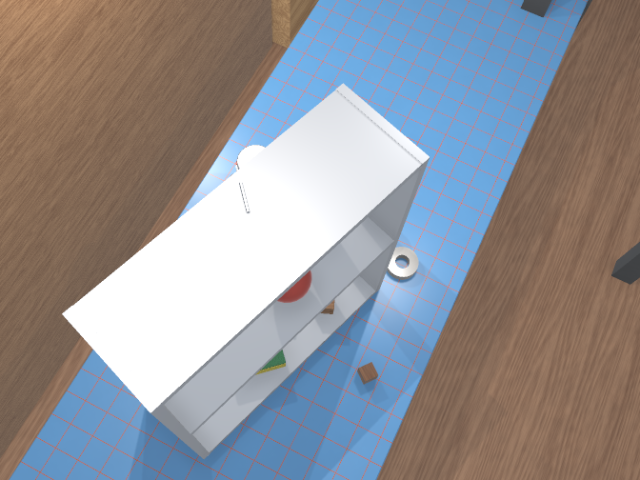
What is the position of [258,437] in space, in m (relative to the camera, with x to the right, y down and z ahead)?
(-0.123, 0.395, 1.390)

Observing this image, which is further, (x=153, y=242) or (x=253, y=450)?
(x=253, y=450)

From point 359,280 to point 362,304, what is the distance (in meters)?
0.053

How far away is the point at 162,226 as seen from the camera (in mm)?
2434

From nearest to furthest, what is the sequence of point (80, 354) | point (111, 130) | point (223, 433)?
point (223, 433), point (111, 130), point (80, 354)

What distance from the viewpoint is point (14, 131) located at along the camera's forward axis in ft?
4.822

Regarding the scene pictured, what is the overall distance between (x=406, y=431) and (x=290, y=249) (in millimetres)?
1439

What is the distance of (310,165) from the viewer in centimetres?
97.5

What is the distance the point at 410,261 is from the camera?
1.530 m

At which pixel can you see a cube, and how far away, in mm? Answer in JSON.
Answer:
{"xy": [368, 372], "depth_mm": 1418}

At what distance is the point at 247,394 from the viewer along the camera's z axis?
140.6 cm

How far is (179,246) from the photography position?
91.9 cm

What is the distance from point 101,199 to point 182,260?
1.161 meters

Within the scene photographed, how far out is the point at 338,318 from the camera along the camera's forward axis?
1476mm

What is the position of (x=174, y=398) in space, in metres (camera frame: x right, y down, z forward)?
(-0.234, 0.255, 1.120)

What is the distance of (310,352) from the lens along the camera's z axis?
144.4 cm

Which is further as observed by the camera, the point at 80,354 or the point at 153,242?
the point at 80,354

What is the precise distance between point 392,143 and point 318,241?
187mm
